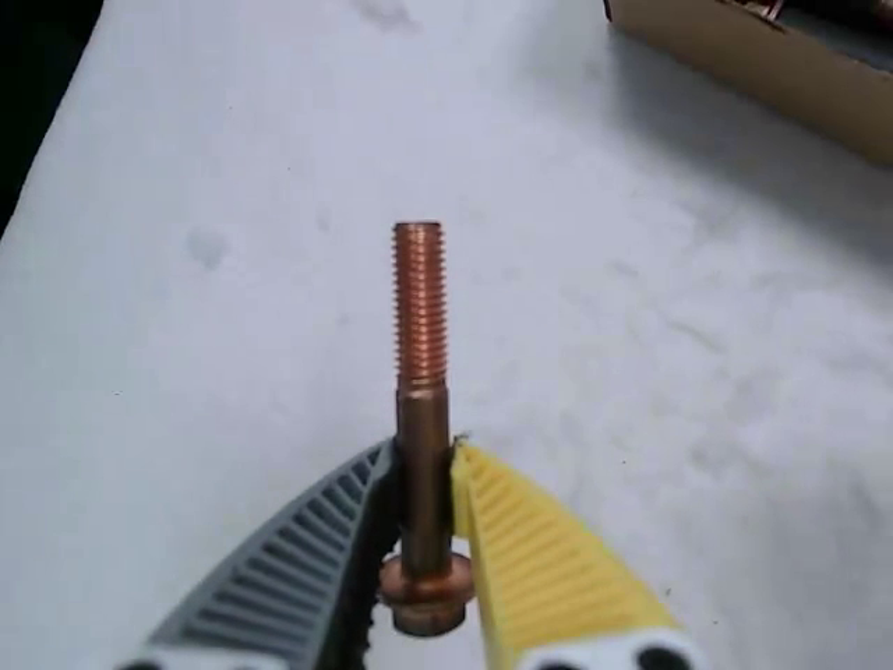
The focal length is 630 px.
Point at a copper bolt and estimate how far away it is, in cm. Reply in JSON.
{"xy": [420, 378], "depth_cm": 11.3}
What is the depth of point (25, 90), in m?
0.287
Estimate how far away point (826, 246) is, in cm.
18.7
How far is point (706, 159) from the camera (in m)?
0.197
